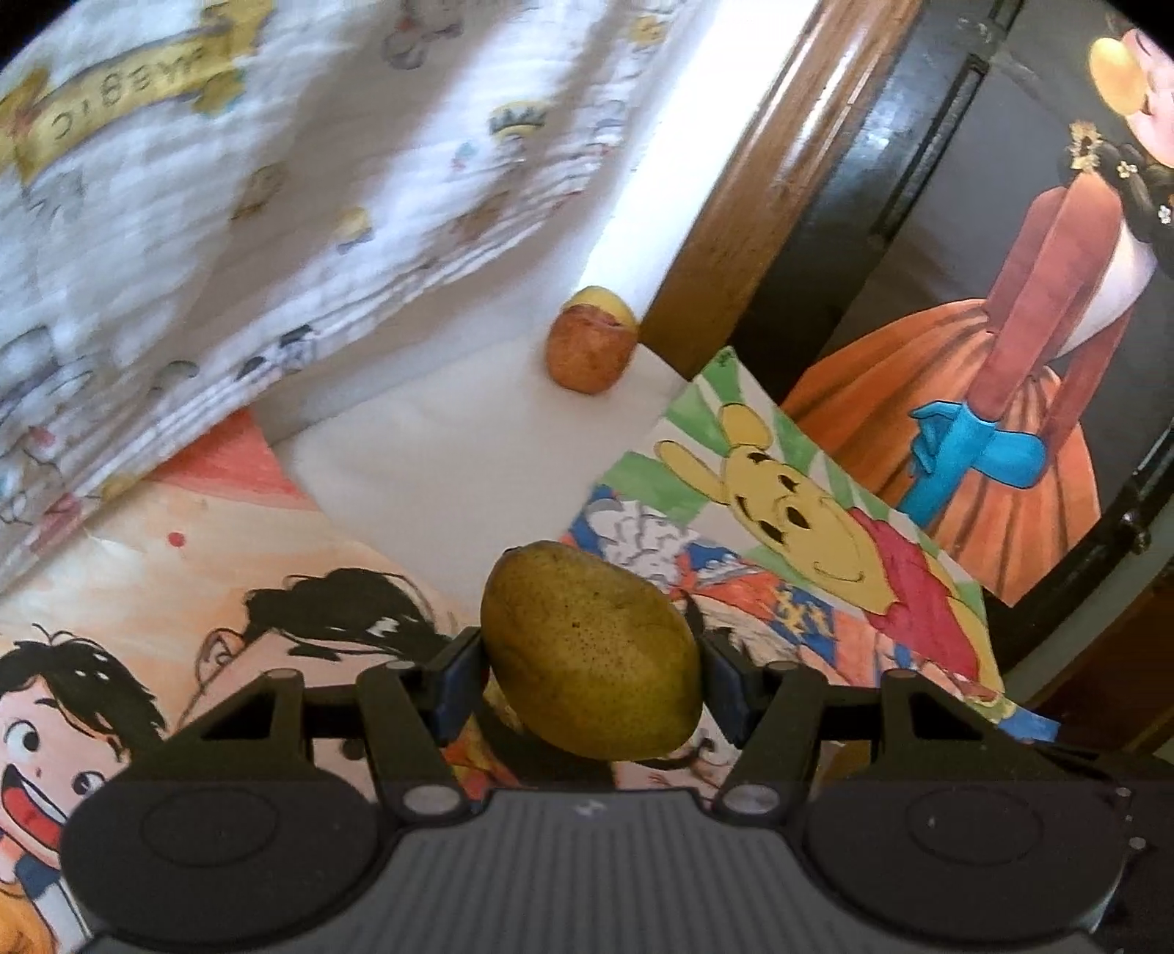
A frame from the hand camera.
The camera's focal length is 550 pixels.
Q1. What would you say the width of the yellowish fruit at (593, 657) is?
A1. About 6.0 centimetres

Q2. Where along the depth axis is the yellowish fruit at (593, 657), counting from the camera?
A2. About 11.9 centimetres

